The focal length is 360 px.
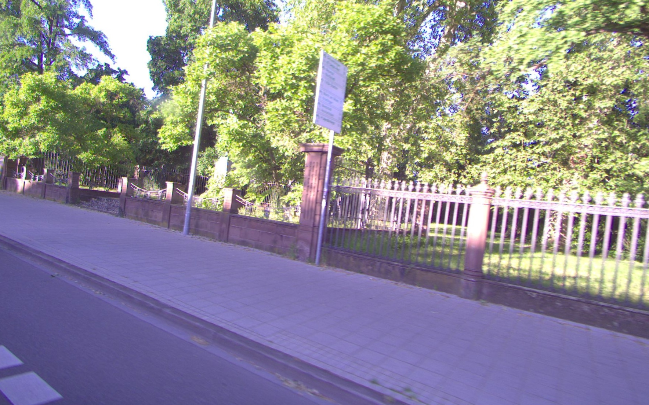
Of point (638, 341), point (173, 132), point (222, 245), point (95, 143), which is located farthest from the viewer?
point (95, 143)

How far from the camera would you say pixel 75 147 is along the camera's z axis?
23727 millimetres

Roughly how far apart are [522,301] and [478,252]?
106 centimetres

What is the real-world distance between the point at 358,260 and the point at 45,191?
716 inches

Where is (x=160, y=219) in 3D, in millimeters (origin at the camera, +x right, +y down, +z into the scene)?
(-5670, 583, 12557)

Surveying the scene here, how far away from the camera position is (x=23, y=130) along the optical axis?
1938 cm

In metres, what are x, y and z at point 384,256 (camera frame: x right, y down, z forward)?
(1.44, 1.23, 8.56)

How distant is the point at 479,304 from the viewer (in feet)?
20.9

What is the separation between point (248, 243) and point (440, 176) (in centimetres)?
1487

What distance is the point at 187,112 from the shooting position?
11596 millimetres

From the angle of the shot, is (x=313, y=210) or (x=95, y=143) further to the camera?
(x=95, y=143)

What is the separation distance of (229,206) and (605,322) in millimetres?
8878

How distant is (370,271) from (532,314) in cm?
311

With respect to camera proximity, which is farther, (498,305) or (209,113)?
(209,113)

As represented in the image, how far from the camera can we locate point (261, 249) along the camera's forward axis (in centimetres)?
973

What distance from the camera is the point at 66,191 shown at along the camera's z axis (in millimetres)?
16967

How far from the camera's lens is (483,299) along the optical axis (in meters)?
6.53

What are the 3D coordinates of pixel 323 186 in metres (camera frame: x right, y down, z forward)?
(-0.03, -0.38, 8.72)

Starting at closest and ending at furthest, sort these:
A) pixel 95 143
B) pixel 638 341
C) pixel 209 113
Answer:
1. pixel 638 341
2. pixel 209 113
3. pixel 95 143

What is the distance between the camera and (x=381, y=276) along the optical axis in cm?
772

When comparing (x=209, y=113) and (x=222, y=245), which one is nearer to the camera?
(x=222, y=245)

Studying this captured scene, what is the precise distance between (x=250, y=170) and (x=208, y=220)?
564 cm

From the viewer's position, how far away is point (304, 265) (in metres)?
8.33
